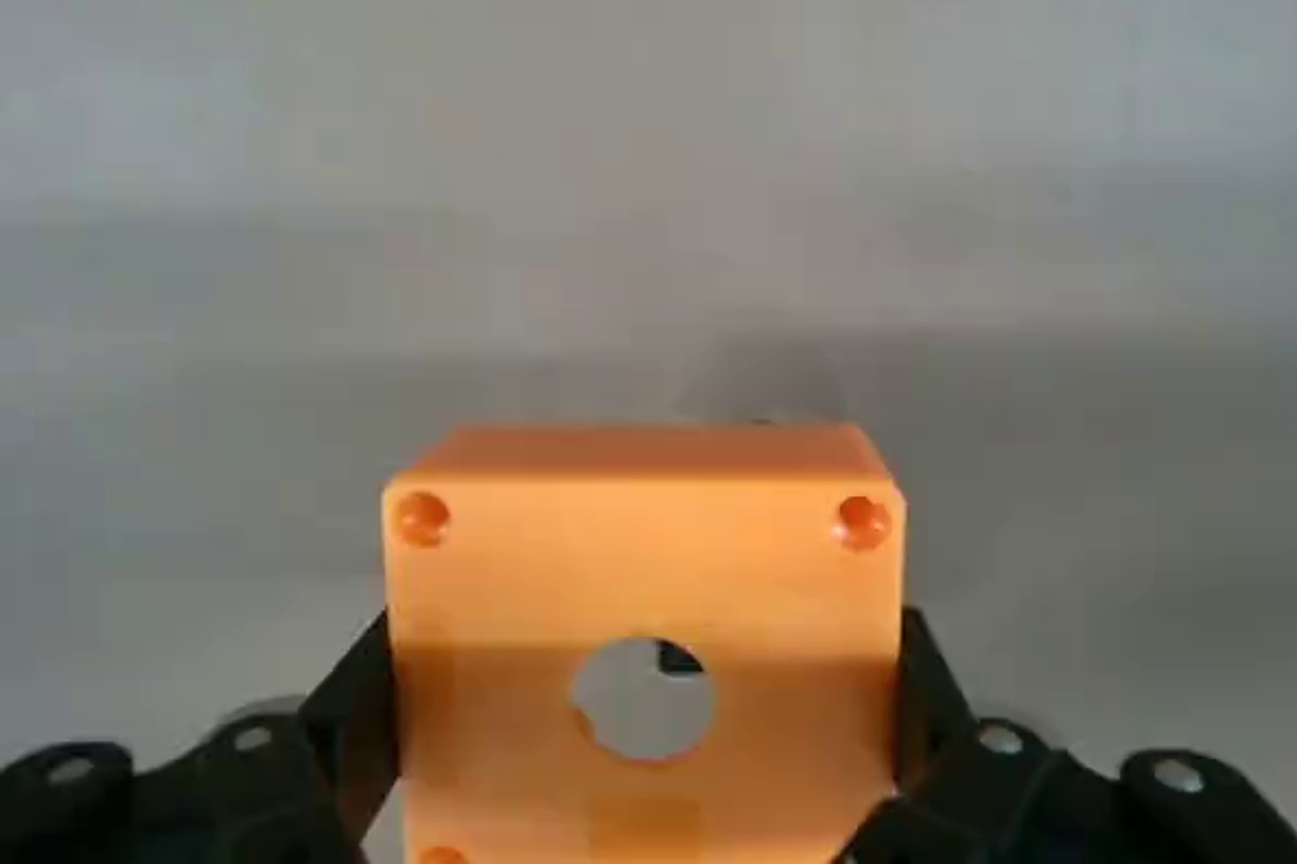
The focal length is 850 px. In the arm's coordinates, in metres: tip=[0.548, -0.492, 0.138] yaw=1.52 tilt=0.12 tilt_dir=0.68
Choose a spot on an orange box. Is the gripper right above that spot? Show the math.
Orange box: pixel (541, 545)
Where the gripper would land: (654, 412)
Error right in the picture ~ -0.018 m
Error up in the picture ~ 0.029 m (as if seen from straight overhead; perspective puts the point's pixel below the landing spot)
Picture right, in the arm's axes = (cos(yaw), sin(yaw)) = (cos(1.52), sin(1.52)) = (0.051, 0.999)
Picture up, in the arm's axes = (-sin(yaw), cos(yaw)) = (-0.999, 0.051)
Move = error right * picture right + error up * picture up = -0.018 * (0.051, 0.999) + 0.029 * (-0.999, 0.051) = (-0.030, -0.017) m
Goal = tip + move = (0.548, -0.492) + (-0.030, -0.017) = (0.518, -0.509) m
Length of the move = sqrt((-0.030)**2 + (-0.017)**2) = 0.034 m
Lined up (within 0.02 m)? 0.034 >= 0.02, so no
